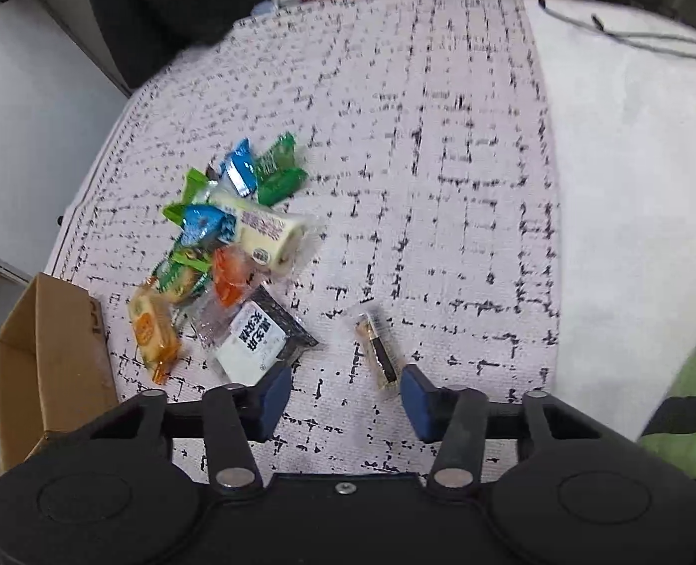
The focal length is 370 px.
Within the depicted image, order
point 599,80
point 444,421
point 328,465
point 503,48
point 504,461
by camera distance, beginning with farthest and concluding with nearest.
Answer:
point 503,48
point 599,80
point 328,465
point 504,461
point 444,421

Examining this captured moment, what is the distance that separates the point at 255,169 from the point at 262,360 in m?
0.173

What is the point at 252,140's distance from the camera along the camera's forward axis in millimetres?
379

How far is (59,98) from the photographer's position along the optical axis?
1.035m

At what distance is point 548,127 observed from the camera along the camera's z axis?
0.874 feet

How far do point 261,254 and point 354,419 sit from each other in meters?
0.141

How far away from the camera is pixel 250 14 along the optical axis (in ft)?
1.674

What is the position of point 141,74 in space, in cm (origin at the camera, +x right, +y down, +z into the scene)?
(-38.7, -39.1, 53.8)

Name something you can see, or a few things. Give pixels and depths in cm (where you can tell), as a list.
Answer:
- box (50, 356): 26.3 cm
- black cable (614, 35)
- small brown bar (379, 349): 22.8 cm

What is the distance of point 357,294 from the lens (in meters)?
0.266

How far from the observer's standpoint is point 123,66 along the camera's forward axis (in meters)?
0.518

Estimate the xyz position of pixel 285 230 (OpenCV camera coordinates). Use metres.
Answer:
(-0.048, -0.039, 0.278)

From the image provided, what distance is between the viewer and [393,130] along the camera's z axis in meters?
0.309

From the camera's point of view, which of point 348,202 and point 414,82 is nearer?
point 348,202

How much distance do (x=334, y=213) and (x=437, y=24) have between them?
0.913ft

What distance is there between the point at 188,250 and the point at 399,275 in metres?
0.194

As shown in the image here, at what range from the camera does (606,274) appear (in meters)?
0.219

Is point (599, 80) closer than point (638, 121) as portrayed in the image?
No
